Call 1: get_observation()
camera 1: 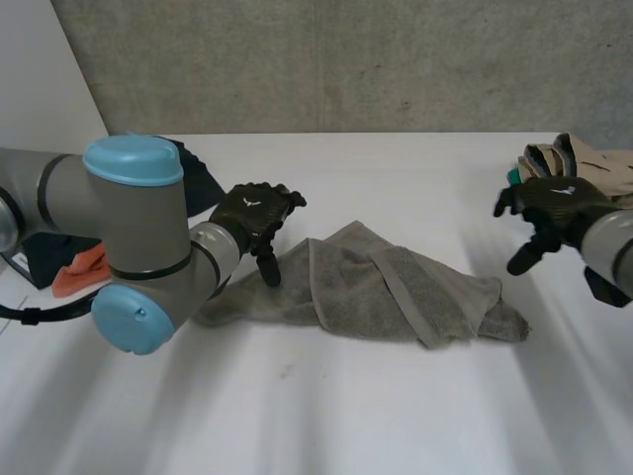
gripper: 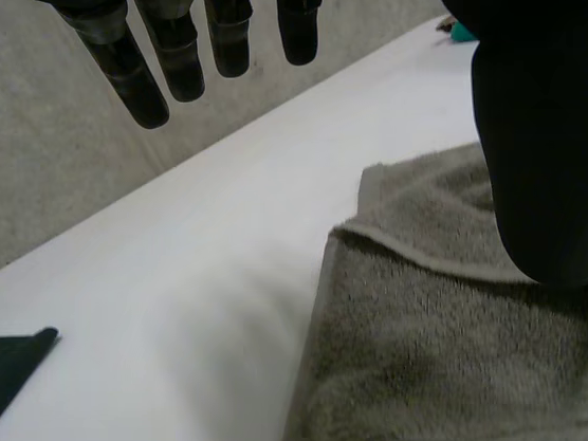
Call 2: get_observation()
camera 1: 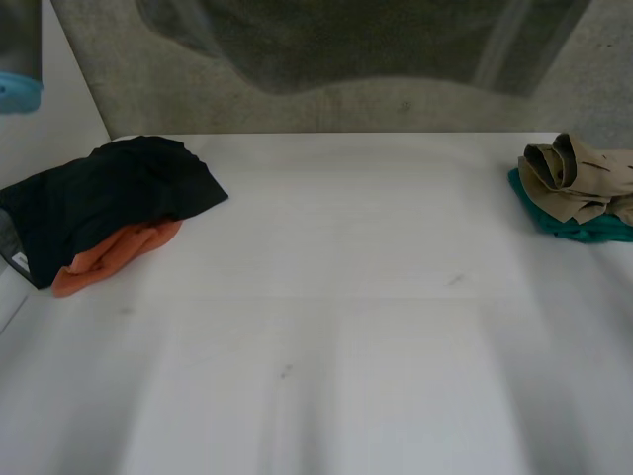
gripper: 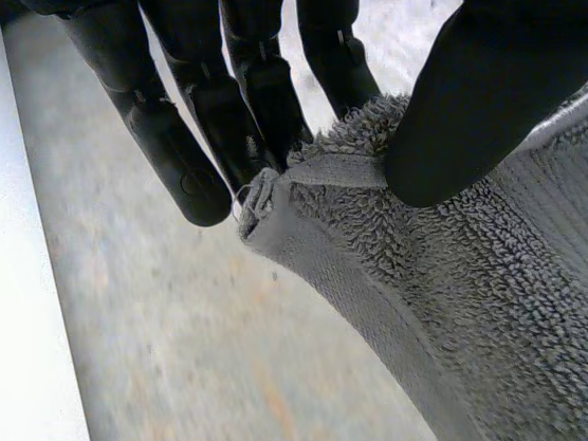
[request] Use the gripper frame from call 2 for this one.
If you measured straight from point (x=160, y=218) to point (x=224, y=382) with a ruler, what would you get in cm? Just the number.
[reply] 29.3
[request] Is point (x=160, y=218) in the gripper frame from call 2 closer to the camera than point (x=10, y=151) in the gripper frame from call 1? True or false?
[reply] false
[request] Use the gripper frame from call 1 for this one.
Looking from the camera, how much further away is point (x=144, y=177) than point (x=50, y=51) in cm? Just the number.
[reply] 9.4
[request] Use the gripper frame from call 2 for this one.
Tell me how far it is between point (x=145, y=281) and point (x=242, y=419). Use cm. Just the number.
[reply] 25.5
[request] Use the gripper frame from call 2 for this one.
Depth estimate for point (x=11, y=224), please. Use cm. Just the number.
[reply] 64.3
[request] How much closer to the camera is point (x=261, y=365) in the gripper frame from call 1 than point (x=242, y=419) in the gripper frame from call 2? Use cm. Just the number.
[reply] 27.9
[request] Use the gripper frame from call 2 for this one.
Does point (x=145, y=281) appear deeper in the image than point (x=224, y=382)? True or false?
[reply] true
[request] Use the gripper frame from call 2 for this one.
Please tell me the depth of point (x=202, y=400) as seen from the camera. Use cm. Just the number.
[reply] 52.2
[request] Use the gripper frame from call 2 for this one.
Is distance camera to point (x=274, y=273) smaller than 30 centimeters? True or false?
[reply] false
